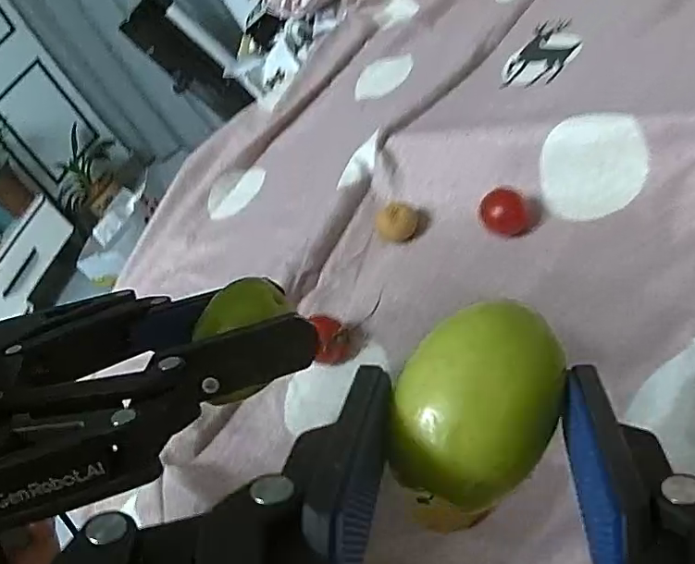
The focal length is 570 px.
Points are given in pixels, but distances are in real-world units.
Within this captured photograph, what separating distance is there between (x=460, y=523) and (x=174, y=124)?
2.247 meters

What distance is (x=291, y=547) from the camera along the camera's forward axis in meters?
0.079

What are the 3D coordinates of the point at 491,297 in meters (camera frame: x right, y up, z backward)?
(0.077, -0.008, -0.298)

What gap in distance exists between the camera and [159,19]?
1368mm

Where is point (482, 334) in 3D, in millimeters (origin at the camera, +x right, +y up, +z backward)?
(26, -10, -108)

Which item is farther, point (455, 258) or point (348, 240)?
point (348, 240)

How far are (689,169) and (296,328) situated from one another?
210mm

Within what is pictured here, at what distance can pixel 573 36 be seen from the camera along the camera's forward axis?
0.420 metres

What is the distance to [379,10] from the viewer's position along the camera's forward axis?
69.3cm

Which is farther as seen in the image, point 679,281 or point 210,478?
point 210,478

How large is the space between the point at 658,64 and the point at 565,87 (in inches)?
2.80

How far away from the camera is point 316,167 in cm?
51.6

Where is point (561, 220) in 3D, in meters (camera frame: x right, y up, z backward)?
(0.120, 0.035, -0.304)

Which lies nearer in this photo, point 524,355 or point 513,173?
point 524,355

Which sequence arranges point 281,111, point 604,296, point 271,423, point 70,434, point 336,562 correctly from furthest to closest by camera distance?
point 281,111, point 271,423, point 604,296, point 70,434, point 336,562

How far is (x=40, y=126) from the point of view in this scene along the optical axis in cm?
224.5

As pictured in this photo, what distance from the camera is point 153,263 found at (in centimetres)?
57.9

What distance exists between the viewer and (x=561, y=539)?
17.9 centimetres

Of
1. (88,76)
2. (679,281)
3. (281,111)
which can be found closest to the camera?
(679,281)

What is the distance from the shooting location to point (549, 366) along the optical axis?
108 mm

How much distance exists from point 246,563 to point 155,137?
98.34 inches

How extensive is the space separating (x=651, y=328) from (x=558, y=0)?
1.331ft
